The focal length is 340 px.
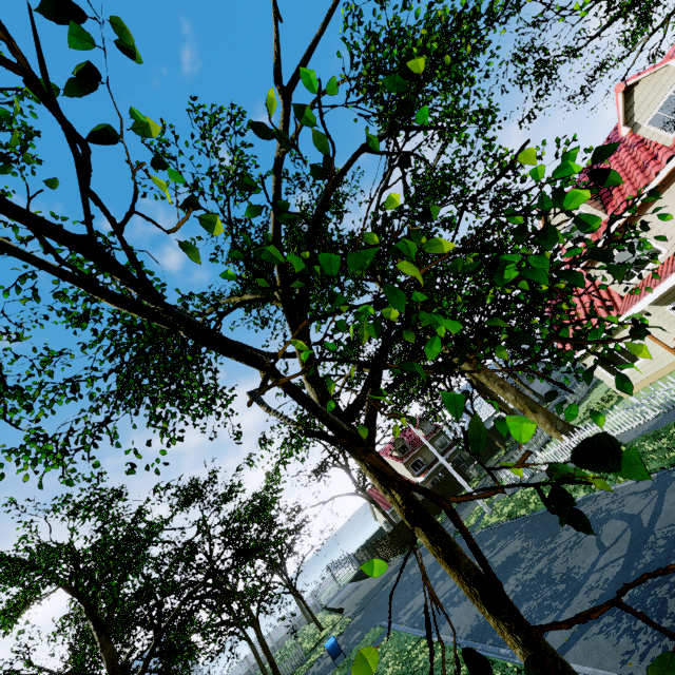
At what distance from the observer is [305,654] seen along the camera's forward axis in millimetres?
28672

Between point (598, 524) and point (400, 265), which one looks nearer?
point (400, 265)

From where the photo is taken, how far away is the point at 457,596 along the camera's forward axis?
14.5 m

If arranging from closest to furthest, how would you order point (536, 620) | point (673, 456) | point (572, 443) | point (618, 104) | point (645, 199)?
point (645, 199)
point (536, 620)
point (673, 456)
point (618, 104)
point (572, 443)

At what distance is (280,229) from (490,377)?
19271 mm

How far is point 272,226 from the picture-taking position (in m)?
5.95

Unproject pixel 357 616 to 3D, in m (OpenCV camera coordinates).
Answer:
(1.51, 21.54, 26.06)

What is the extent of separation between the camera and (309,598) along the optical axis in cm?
6781

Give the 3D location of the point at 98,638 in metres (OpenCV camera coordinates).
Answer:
(-8.28, 10.44, 11.70)

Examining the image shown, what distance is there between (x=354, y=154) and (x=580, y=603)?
12.1 meters

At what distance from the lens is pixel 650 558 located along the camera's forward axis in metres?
7.81

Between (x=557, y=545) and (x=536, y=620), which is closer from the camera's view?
(x=536, y=620)

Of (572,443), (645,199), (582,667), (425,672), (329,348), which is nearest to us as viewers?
(329,348)

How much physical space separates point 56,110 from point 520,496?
23.2 meters

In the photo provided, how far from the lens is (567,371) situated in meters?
4.52

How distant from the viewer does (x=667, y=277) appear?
12.6 metres

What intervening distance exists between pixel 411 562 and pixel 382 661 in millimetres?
13517

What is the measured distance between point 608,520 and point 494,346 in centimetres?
1041

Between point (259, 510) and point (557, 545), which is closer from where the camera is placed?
point (557, 545)

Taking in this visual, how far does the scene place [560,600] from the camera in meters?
9.03

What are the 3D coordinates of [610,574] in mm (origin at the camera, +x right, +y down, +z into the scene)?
(6784, 5892, 8398)

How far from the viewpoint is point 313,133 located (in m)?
1.64

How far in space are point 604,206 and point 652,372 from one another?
8.69 metres
